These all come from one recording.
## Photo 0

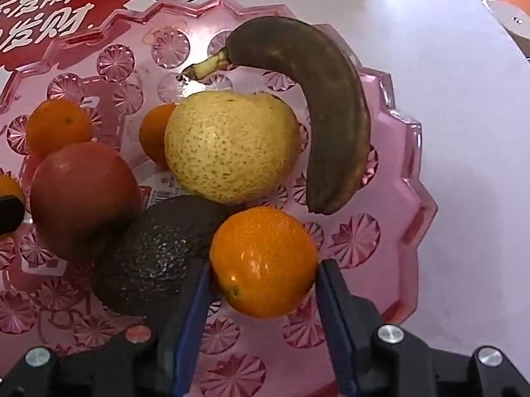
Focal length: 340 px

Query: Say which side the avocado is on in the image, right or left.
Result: Left
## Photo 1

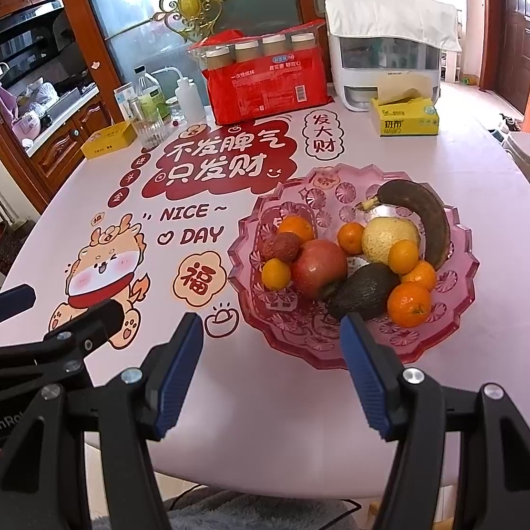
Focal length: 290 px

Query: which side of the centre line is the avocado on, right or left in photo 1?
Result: Right
